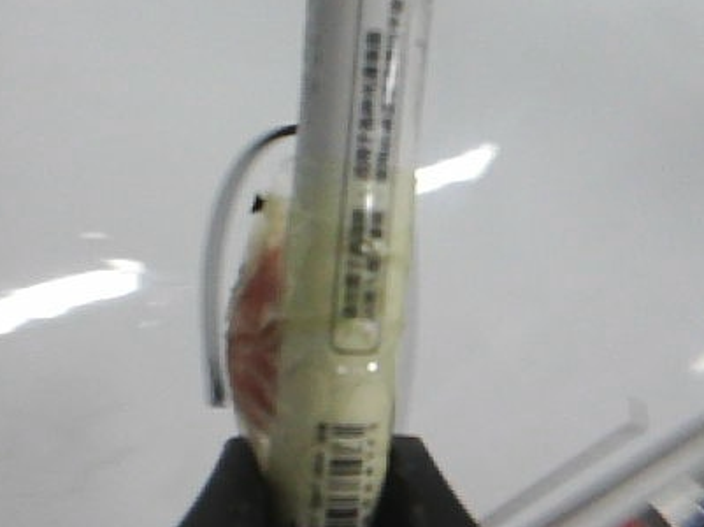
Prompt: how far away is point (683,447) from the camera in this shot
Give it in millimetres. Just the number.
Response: 427

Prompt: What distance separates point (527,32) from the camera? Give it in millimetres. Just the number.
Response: 364

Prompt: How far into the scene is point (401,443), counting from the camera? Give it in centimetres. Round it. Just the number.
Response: 11

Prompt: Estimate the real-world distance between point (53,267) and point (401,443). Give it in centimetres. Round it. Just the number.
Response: 16

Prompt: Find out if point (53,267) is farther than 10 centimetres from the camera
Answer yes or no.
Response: yes

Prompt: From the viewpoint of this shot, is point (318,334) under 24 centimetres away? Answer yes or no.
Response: yes

